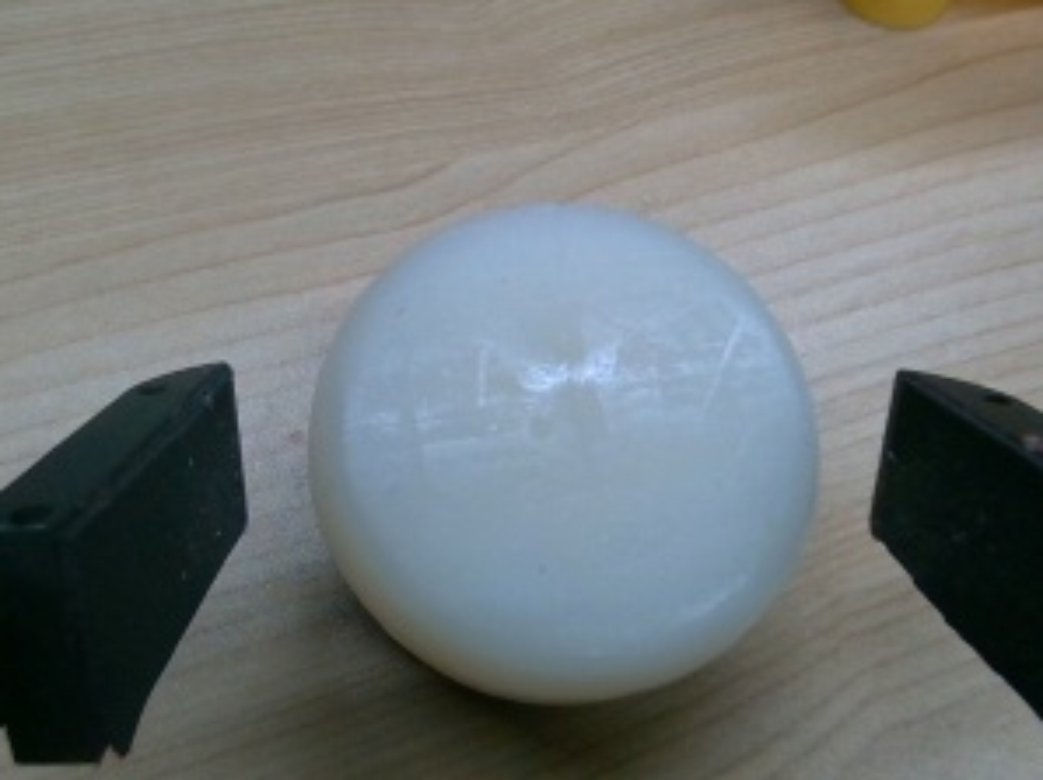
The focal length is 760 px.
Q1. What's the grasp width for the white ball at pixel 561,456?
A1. roughly 0.062 m

